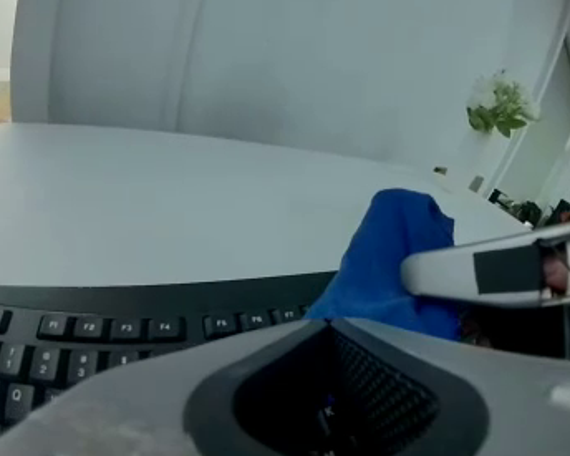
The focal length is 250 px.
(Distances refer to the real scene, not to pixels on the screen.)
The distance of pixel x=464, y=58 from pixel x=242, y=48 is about 0.835 meters.
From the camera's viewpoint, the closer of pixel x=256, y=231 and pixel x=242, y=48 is pixel x=256, y=231.
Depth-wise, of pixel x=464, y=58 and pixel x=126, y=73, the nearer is pixel x=126, y=73.
